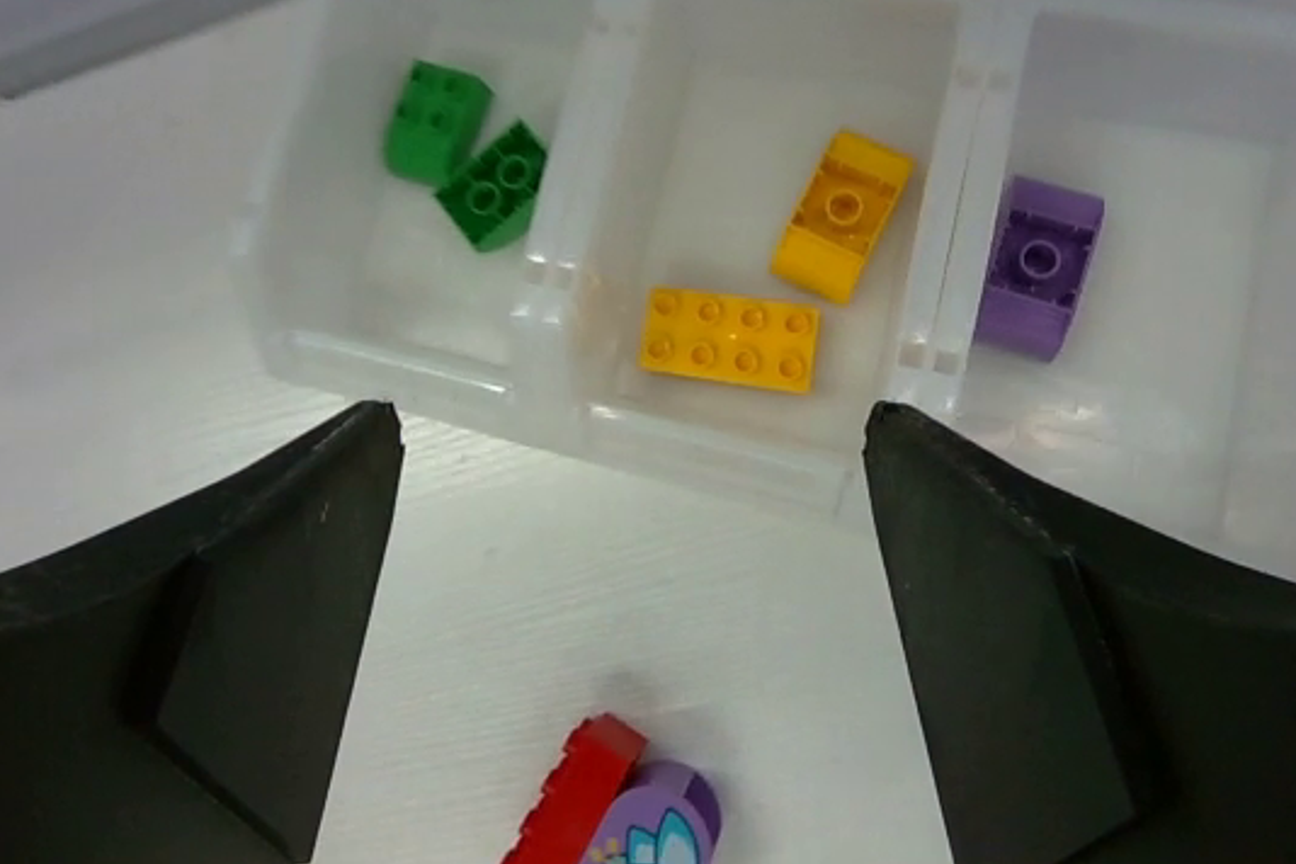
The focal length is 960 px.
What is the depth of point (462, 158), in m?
0.399
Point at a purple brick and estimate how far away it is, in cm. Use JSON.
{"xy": [1049, 222], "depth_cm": 33.2}
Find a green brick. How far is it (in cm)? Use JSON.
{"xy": [438, 117], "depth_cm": 39.3}
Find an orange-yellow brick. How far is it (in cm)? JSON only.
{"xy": [702, 336], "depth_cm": 35.3}
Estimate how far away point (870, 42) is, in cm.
34.2
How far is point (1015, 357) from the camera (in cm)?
34.8
